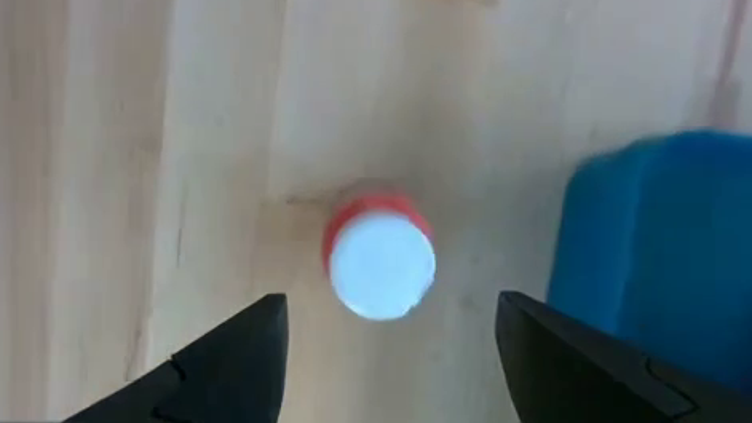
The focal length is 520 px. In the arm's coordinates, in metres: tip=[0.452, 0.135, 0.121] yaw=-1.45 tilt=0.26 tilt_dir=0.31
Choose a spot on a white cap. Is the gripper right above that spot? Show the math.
White cap: pixel (380, 256)
Where the gripper would land: (401, 295)
Error right in the image ≈ -0.006 m
Error up in the image ≈ 0.010 m
Image right, in the arm's axes = (cos(yaw), sin(yaw)) = (cos(-1.45), sin(-1.45)) = (0.121, -0.993)
Image up, in the arm's axes = (-sin(yaw), cos(yaw)) = (0.993, 0.121)
Move = error right × image right + error up × image up = -0.006 × (0.121, -0.993) + 0.010 × (0.993, 0.121) = (0.009, 0.007) m
Goal = tip + move = (0.452, 0.135) + (0.009, 0.007) = (0.461, 0.142) m
Length of the move = √(0.009² + 0.007²) = 0.011 m
Lined up (within 0.02 m)? 0.011 < 0.02, so yes
